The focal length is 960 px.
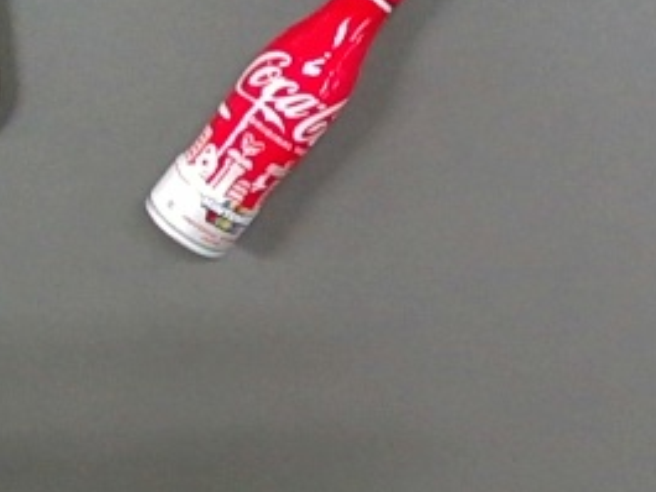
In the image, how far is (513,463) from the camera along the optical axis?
57.4cm

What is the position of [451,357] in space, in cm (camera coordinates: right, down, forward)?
(7.5, 6.7, 56.6)

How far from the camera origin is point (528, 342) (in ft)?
1.830

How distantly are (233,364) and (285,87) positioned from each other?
0.589 ft

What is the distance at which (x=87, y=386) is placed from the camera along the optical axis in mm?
602

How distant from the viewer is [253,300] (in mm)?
576

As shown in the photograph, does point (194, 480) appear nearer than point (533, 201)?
No

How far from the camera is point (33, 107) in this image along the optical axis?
573 mm

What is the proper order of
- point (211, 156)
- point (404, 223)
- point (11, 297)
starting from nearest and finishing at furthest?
1. point (211, 156)
2. point (404, 223)
3. point (11, 297)

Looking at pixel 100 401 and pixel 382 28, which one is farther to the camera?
pixel 100 401

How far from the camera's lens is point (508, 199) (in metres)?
0.544

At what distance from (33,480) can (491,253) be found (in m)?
0.320

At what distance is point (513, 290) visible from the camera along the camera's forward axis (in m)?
0.553

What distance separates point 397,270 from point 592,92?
152 millimetres

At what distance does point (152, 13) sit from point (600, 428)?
35.6cm

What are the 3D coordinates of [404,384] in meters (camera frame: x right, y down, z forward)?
(0.047, 0.084, 0.573)

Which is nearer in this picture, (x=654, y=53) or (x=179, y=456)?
(x=654, y=53)

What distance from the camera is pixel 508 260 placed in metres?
0.550

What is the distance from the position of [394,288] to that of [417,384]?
0.201ft

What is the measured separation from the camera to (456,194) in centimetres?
54.7

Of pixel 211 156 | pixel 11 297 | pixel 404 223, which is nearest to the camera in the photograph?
pixel 211 156

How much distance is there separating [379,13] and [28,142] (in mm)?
222

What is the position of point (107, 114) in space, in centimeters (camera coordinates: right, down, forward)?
(-12.4, -7.5, 56.7)
